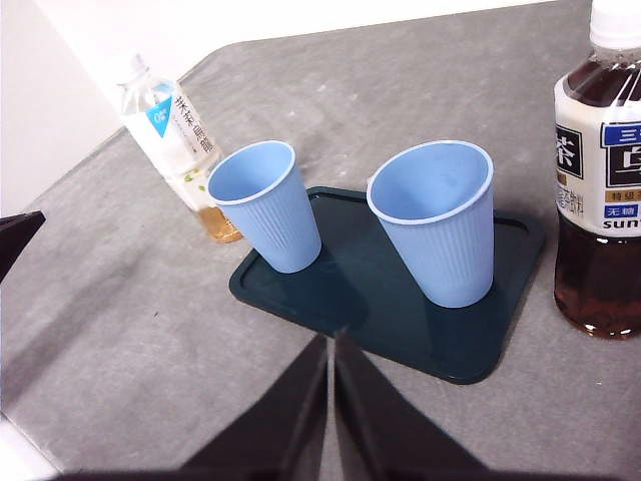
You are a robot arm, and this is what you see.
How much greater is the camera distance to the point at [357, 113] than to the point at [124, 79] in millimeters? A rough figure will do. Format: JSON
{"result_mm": 214}
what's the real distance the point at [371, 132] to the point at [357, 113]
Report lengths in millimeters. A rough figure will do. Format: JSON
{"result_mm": 58}
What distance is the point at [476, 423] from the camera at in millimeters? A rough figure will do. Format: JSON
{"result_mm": 287}
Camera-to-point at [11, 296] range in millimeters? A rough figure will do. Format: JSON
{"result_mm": 589}
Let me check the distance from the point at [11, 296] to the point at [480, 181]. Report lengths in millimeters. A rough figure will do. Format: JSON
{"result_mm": 600}
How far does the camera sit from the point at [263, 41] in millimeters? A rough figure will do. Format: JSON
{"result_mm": 934}
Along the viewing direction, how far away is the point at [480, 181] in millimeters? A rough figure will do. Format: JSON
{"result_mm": 299}
